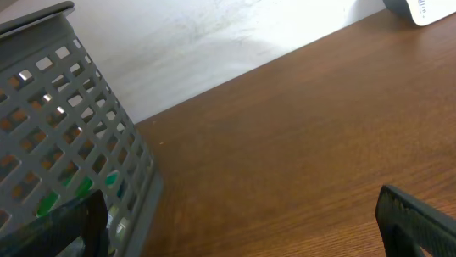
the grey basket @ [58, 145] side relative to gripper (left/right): left
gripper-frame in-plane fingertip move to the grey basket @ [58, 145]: 18.6 centimeters to the left, 8.6 centimeters down
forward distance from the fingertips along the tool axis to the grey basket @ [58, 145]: 15.8 centimeters
